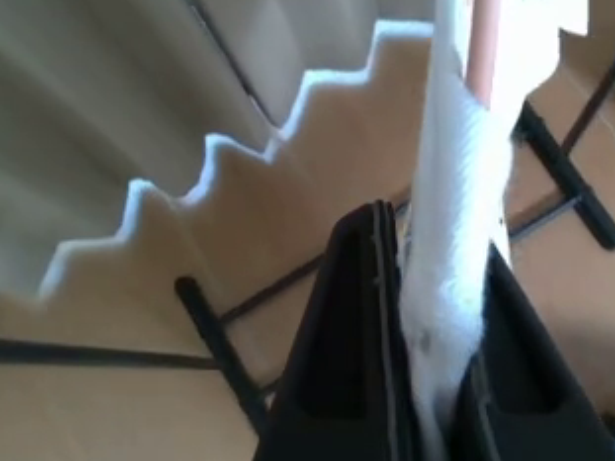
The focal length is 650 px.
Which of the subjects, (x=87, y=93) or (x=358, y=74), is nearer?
(x=87, y=93)

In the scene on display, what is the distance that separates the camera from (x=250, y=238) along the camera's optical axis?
1.30m

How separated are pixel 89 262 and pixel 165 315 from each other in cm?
20.1

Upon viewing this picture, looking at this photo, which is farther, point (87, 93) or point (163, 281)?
point (163, 281)

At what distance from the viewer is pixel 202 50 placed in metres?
0.95

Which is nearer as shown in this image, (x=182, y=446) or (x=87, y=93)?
(x=87, y=93)

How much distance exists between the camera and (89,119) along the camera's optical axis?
0.96 m

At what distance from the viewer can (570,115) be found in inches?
49.18

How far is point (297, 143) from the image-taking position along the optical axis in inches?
52.49

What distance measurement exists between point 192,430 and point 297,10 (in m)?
0.78

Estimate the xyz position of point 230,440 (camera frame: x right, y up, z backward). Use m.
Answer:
(-0.143, -0.398, -1.217)

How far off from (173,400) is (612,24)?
3.798 feet

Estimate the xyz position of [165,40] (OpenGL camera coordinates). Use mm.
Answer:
(-192, 258, -903)

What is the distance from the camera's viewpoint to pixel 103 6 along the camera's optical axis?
0.81 m

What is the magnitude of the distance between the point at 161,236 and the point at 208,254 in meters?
0.11

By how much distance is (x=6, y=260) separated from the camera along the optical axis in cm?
119.8

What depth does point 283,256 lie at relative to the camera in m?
1.28

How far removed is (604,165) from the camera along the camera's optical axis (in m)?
1.23

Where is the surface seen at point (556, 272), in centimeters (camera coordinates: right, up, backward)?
(47.9, -8.0, -119.6)

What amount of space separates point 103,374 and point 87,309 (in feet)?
0.45

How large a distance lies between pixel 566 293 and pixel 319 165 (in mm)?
546
